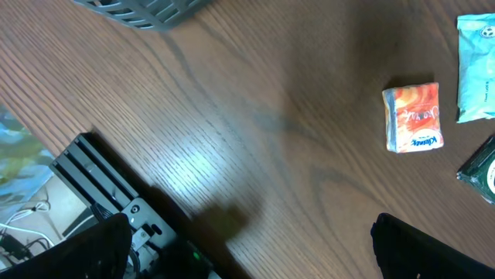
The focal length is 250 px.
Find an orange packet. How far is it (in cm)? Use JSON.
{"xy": [414, 116], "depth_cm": 27.0}
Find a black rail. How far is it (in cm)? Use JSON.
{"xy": [117, 194], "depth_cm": 30.8}
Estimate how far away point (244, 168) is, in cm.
31.7
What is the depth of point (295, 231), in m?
0.319
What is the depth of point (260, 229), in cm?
32.2
